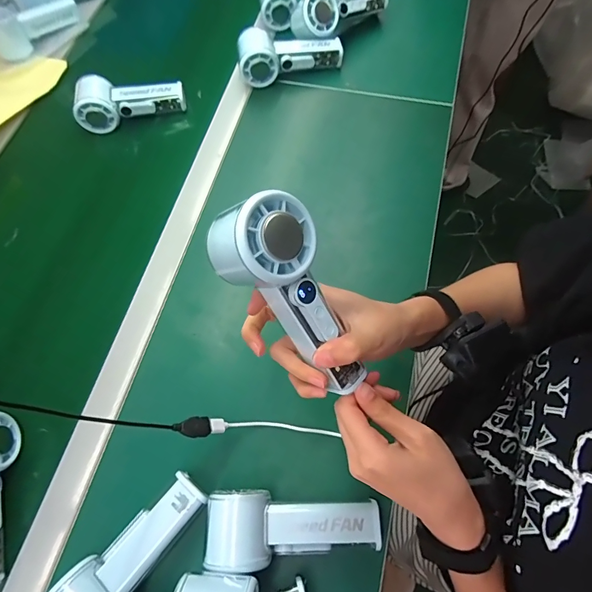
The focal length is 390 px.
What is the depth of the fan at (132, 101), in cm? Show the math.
Edge pixels: (73, 99), (186, 109)
Physical size ≈ 16.6 cm
Size in pixels = √((186 − 73)² + (109 − 99)²) = 113 px
Depth = focal length × physical size ÷ size in pixels = 390 × 16.6 ÷ 113 = 57.3 cm
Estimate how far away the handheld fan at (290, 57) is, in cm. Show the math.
Edge pixels: (237, 52), (341, 65)
Physical size ≈ 15.4 cm
Size in pixels = √((341 − 237)² + (65 − 52)²) = 105 px
Depth = focal length × physical size ÷ size in pixels = 390 × 15.4 ÷ 105 = 57.2 cm
